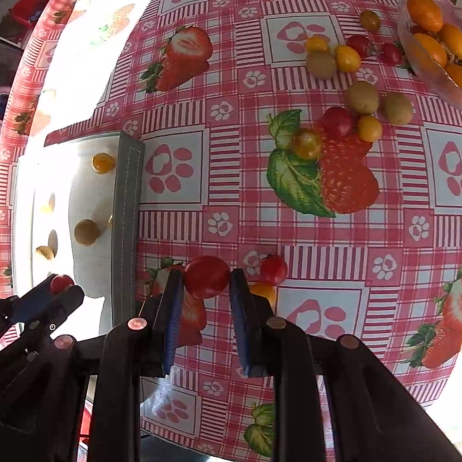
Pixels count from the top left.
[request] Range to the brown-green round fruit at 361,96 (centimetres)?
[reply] Estimated at 13 centimetres.
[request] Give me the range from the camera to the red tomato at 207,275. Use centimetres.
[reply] 12 centimetres.
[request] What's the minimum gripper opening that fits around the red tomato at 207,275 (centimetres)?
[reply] Something like 2 centimetres.
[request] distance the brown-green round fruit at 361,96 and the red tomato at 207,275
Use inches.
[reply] I'd say 6 inches.
